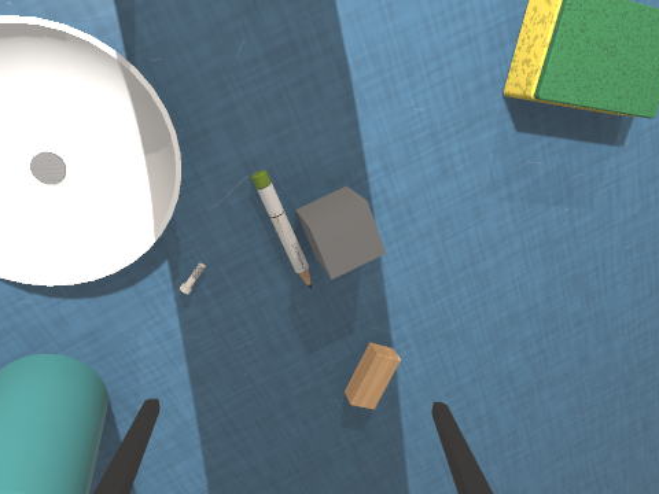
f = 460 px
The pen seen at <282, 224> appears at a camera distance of 309 millimetres.
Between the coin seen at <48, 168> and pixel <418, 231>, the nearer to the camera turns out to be the coin seen at <48, 168>.
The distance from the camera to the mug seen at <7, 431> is 237 millimetres.
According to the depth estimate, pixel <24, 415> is 250 millimetres from the camera.
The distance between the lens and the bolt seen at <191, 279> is 308 millimetres.
